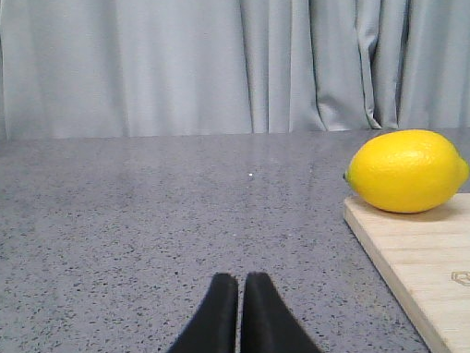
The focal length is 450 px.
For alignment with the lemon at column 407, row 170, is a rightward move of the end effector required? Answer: yes
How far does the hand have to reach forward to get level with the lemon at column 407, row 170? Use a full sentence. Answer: Ignoring sideways offset, the lemon at column 407, row 170 is ahead of the fingertips along the gripper's pointing direction by 22 cm.
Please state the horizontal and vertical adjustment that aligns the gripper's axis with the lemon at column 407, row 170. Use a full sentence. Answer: To line the gripper up with the lemon at column 407, row 170 in its own frame, it should move 13 cm right and 4 cm down.
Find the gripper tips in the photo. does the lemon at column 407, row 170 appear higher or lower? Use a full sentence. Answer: In the photo, the lemon at column 407, row 170 appears higher than the gripper tips.
